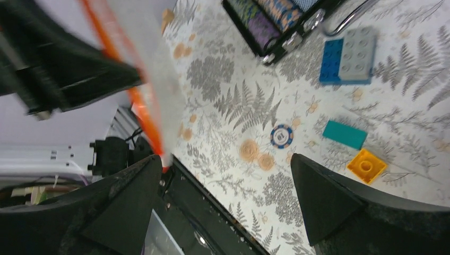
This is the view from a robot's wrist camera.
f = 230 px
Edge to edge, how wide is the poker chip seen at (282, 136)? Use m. 0.038
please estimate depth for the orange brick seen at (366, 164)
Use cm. 27.6
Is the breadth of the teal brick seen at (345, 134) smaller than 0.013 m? No
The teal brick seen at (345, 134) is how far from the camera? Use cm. 30.4
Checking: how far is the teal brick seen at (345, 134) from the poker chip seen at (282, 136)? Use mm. 97
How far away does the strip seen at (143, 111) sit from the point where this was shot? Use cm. 26.3
